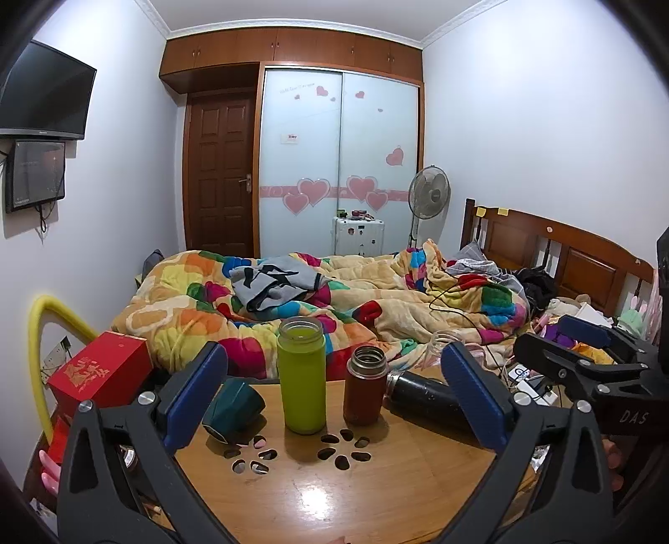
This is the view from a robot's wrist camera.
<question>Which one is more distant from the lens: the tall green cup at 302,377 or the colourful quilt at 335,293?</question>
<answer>the colourful quilt</answer>
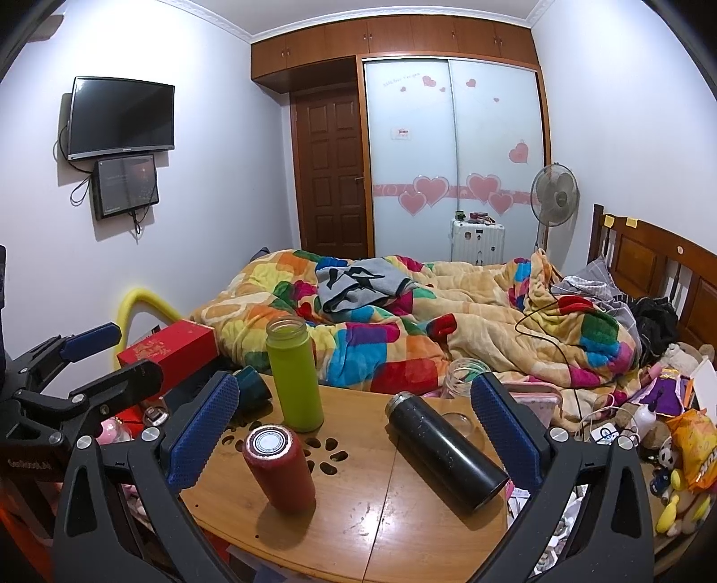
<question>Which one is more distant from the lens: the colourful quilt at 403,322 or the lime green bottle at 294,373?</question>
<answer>the colourful quilt</answer>
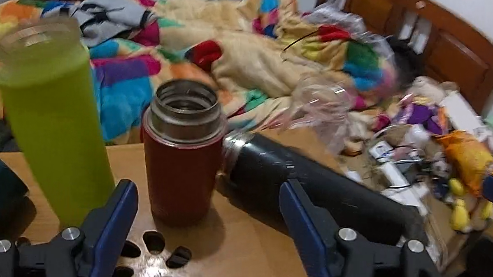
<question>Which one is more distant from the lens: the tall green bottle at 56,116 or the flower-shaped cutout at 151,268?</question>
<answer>the flower-shaped cutout</answer>
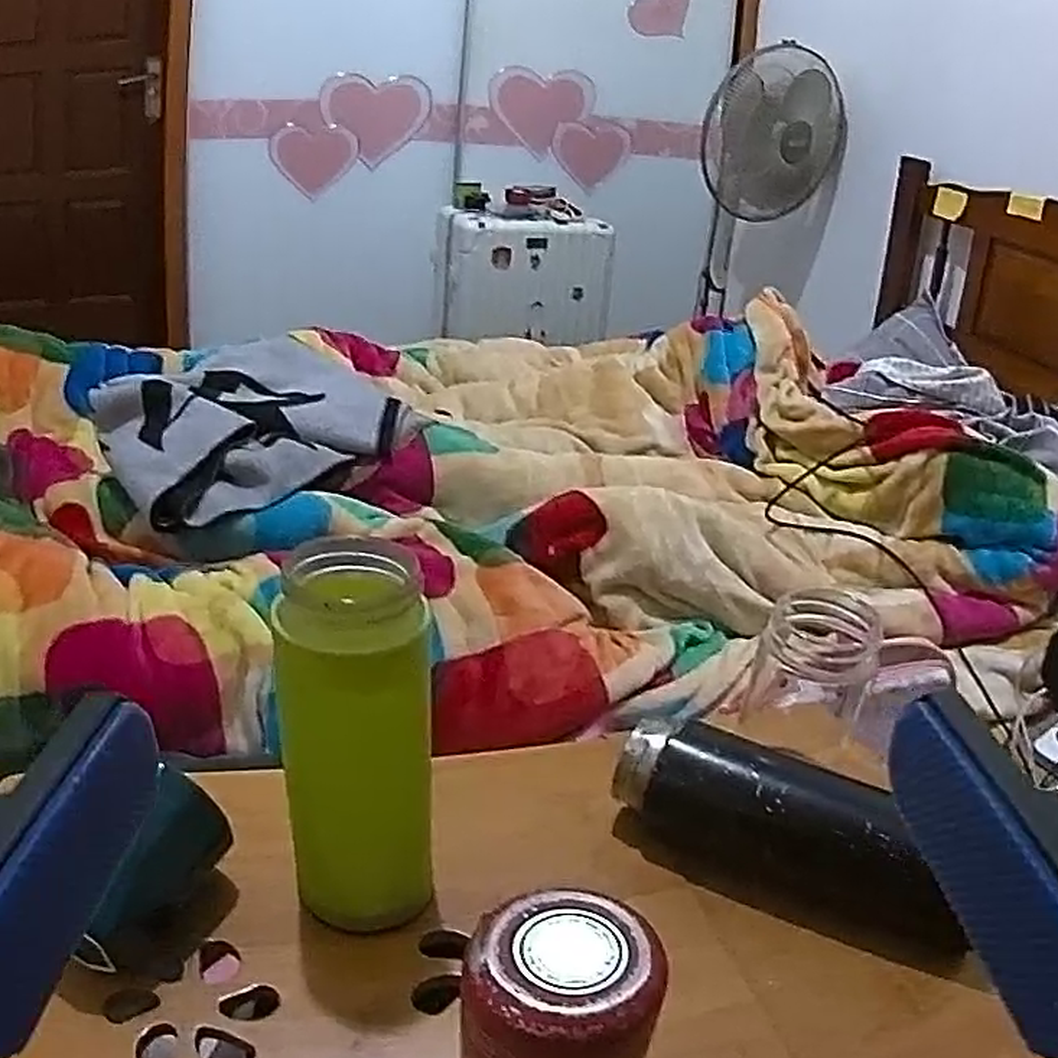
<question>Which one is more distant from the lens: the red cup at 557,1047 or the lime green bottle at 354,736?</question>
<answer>the lime green bottle</answer>
